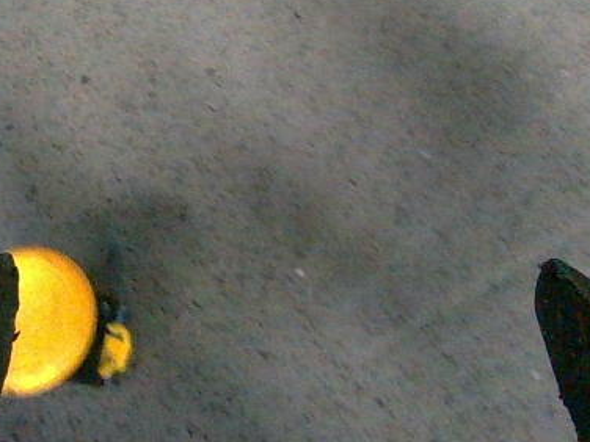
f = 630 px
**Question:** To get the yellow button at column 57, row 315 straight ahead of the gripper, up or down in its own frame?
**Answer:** down

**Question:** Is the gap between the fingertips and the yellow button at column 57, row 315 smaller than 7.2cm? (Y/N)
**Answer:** N

